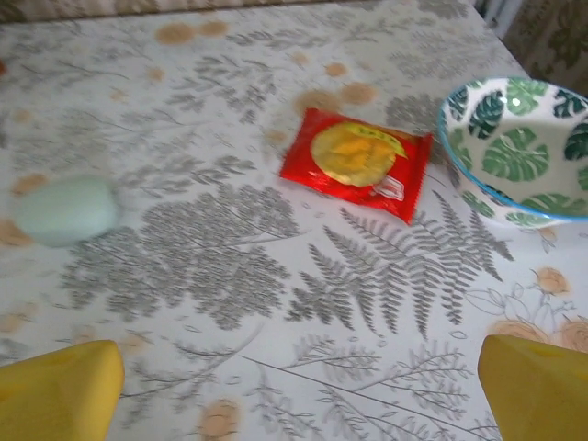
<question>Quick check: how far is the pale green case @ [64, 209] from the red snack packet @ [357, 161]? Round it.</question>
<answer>Approximately 8 inches.</answer>
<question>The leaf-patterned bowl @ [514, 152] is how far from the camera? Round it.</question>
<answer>I'd say 11 inches.</answer>
